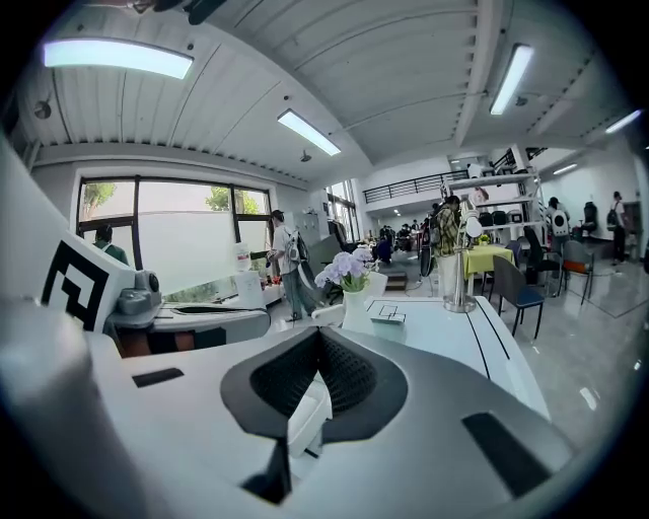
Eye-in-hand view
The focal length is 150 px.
Let me know the depth of point (x=305, y=201). Use cm.
Answer:
400 cm from the camera.
How far away from the viewer does the flower at (x=345, y=270) sit, in cm?
Answer:
Maybe 38 cm.
camera to point (x=234, y=229) distance pls
Use cm.
Answer:
Looks like 271 cm.
Determine whether point (x=192, y=265) is positioned at a distance of less than 100 cm from the camera. Reply YES or NO.
Answer:
NO
Figure out the depth difference between point (x=368, y=151) and the closer point (x=430, y=308)
Use cm.
Answer:
Close to 215 cm.
Checking: how far is point (x=368, y=151) from the flower at (x=345, y=270), in cm?
Answer:
They're about 331 cm apart.
Judging from the image, how far is point (x=426, y=280) from point (x=234, y=229), in cm?
Answer:
384 cm or so.
Estimate the distance from the camera to point (x=345, y=204). Use cm.
Answer:
Roughly 493 cm.
